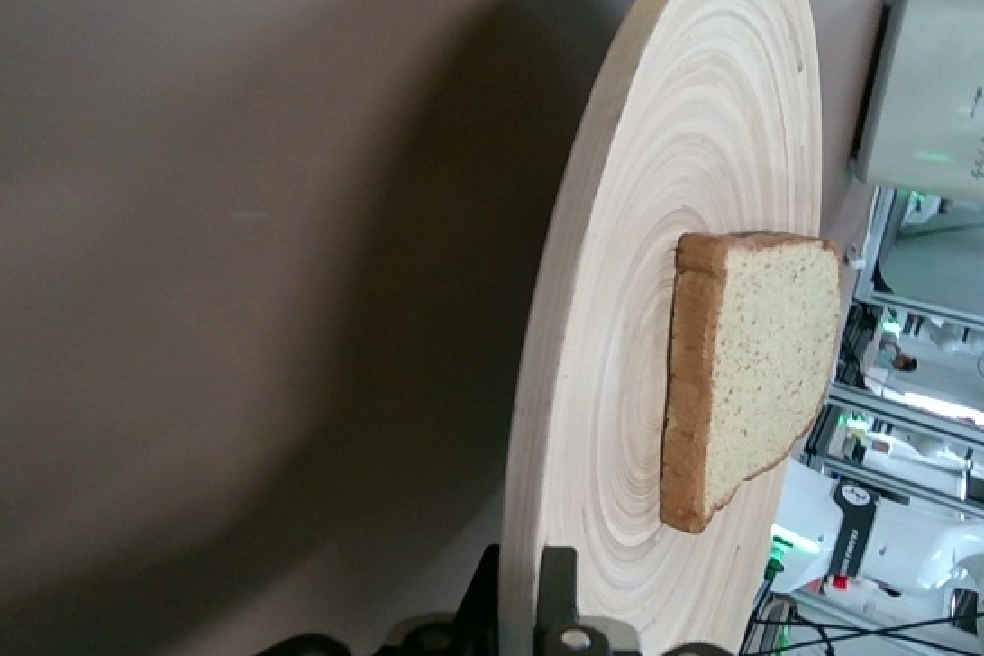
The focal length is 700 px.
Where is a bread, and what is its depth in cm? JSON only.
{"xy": [752, 370], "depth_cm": 28.4}
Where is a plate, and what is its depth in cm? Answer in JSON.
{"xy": [655, 244], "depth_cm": 23.5}
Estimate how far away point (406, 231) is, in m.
0.172
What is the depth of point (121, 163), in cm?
10.8
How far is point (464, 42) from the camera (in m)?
0.172
